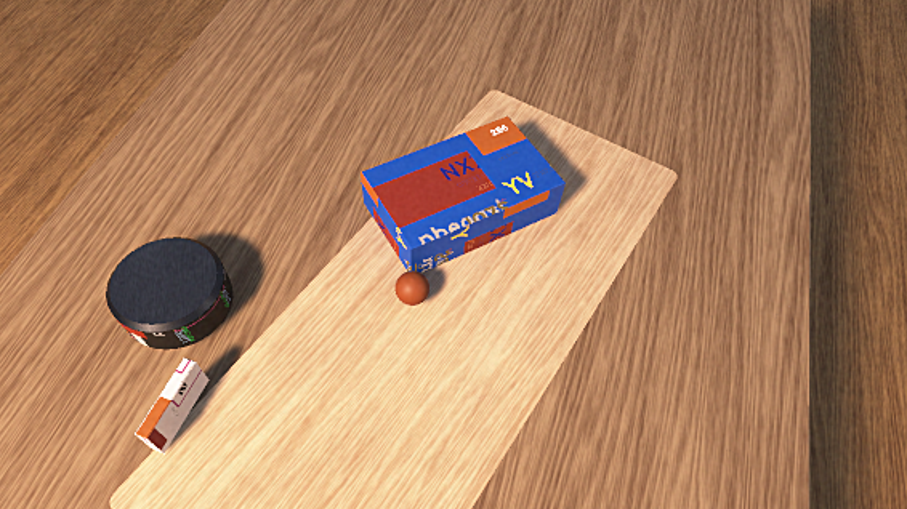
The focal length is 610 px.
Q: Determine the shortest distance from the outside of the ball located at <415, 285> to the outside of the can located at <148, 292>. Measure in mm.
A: 128
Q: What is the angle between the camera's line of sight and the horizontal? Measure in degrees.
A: 54
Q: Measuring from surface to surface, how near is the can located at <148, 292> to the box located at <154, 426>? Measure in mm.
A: 26
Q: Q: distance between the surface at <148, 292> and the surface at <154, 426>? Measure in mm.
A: 105
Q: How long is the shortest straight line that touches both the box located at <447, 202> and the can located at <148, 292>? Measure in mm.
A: 130
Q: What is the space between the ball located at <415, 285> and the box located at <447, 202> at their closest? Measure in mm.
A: 5
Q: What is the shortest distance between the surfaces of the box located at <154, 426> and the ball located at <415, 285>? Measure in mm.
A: 152
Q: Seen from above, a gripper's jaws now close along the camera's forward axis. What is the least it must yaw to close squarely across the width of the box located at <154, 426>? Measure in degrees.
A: 71
